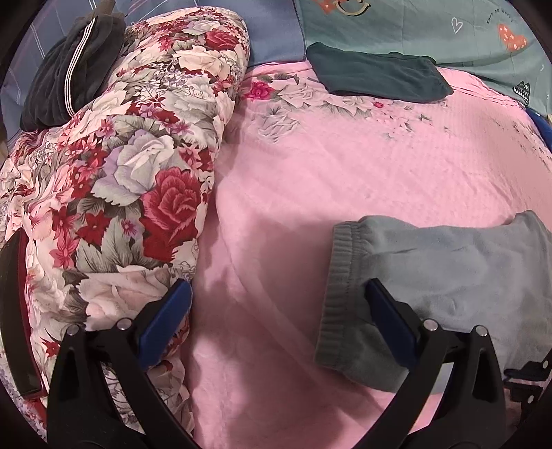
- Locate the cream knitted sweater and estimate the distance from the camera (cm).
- This photo doesn't show any cream knitted sweater.
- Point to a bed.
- column 362, row 180
